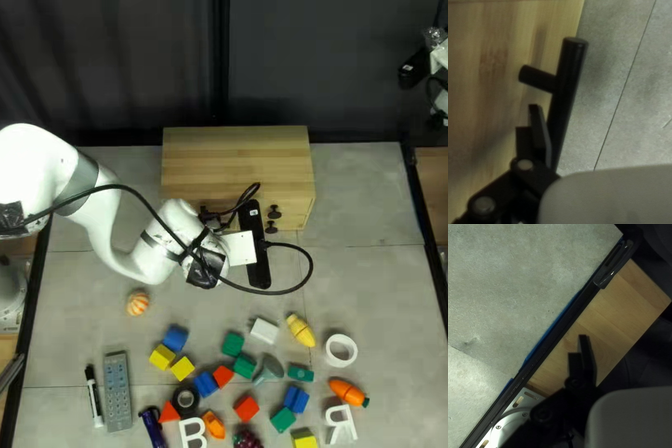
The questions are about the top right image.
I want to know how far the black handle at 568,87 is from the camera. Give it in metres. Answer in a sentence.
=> The distance from the camera to the black handle at 568,87 is 0.139 m.
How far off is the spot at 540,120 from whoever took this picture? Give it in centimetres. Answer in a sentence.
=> The distance from the camera to the spot at 540,120 is 13.0 cm.
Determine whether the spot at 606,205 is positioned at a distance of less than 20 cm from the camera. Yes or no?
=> Yes
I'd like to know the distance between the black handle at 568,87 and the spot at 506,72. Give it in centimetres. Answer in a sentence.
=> distance from the black handle at 568,87 to the spot at 506,72 is roughly 3.3 cm
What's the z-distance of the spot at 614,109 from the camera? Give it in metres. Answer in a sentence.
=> In camera coordinates, the spot at 614,109 has a depth of 0.229 m.
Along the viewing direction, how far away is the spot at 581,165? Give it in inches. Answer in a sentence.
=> The z-distance from the camera to the spot at 581,165 is 10.1 in.
